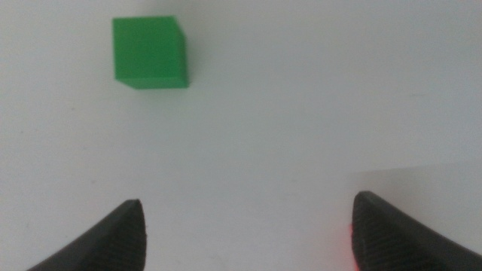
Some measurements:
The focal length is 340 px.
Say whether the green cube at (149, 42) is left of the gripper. Yes
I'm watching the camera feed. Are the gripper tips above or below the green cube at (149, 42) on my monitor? Below
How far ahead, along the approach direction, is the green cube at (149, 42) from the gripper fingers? 6.7in
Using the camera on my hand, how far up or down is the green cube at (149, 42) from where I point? 1.6in up
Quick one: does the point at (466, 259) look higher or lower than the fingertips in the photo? Lower
